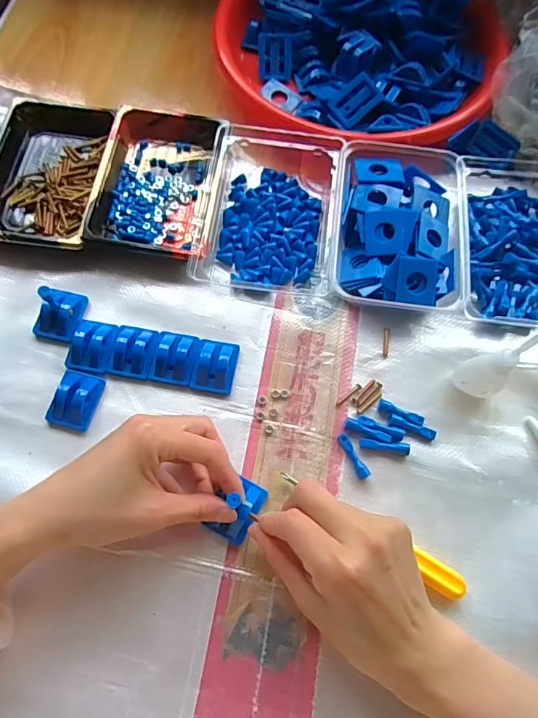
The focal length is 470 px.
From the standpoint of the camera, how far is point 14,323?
0.39 metres

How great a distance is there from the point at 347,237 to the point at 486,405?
188mm

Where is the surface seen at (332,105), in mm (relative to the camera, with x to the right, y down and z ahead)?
(62, -251, 474)

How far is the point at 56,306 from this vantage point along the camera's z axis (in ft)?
1.25

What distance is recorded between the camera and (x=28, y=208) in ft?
1.44

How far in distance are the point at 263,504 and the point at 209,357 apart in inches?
4.82

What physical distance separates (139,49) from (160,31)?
38 mm

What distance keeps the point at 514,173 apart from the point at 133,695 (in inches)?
21.55

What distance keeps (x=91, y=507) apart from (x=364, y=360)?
0.788 ft

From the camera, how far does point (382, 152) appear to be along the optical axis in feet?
1.45

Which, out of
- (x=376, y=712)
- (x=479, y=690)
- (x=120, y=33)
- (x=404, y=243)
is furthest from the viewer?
(x=120, y=33)

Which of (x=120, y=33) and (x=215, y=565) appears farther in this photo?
(x=120, y=33)

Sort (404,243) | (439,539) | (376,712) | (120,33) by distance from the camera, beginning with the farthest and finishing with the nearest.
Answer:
1. (120,33)
2. (404,243)
3. (439,539)
4. (376,712)

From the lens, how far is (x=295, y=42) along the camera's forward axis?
0.52 metres

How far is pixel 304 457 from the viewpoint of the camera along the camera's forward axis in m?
0.36

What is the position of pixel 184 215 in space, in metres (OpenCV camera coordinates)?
(-0.081, -0.135, 0.444)

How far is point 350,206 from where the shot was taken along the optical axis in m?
0.42

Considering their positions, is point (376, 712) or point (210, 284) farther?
point (210, 284)

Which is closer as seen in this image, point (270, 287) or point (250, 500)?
point (250, 500)

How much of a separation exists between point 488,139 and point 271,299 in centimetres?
27.7

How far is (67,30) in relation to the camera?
0.55 metres

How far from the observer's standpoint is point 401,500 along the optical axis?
1.145 feet

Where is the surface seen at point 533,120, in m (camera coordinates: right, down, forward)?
(0.259, -0.234, 0.476)
